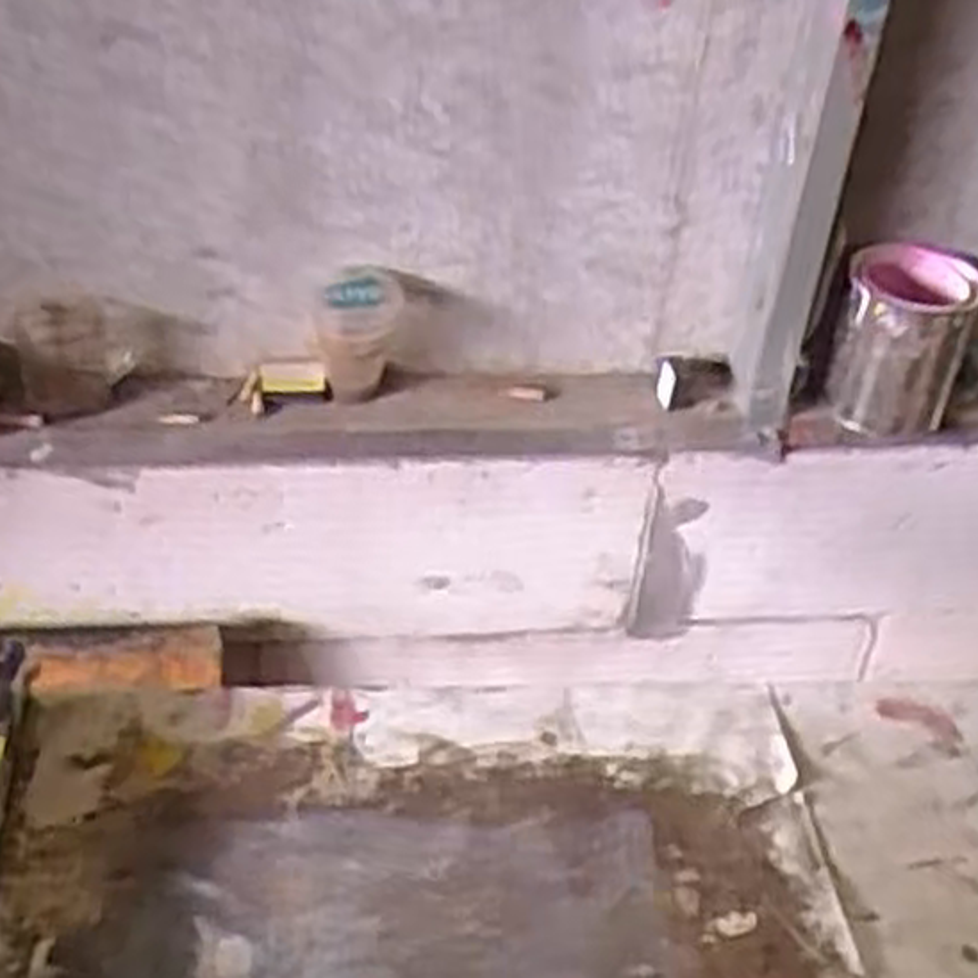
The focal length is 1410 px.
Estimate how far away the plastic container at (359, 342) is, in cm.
113.6
